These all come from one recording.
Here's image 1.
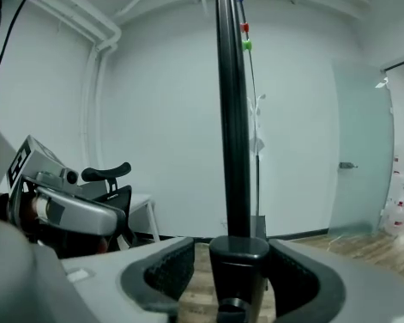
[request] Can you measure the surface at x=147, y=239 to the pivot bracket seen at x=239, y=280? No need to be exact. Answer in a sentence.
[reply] My estimate is 1637 mm.
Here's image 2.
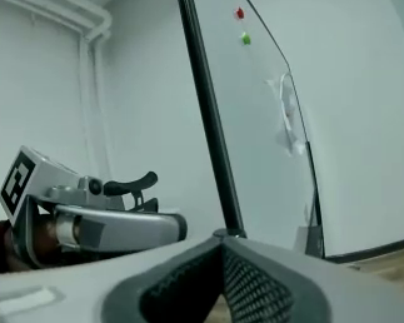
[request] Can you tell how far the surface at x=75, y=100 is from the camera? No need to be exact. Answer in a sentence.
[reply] That's 1430 mm.
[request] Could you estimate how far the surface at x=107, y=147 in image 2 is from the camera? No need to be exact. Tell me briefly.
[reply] Depth: 1625 mm.
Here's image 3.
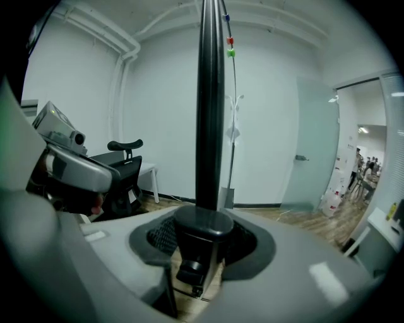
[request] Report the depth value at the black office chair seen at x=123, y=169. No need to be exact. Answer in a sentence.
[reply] It's 621 mm away.
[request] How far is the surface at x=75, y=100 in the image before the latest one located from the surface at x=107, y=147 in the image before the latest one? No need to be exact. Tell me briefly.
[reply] Around 486 mm, point to point.
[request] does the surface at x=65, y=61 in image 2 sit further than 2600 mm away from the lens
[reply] No
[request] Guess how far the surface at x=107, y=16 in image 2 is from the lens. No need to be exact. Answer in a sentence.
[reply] The depth is 1331 mm.
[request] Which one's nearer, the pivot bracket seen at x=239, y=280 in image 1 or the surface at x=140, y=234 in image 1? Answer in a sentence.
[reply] The pivot bracket seen at x=239, y=280 in image 1 is in front.
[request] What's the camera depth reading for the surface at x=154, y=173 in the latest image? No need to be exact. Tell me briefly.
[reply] Depth: 1249 mm.
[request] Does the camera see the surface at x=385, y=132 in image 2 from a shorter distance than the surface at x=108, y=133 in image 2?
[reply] Yes
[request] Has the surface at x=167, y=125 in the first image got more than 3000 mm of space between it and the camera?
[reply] No
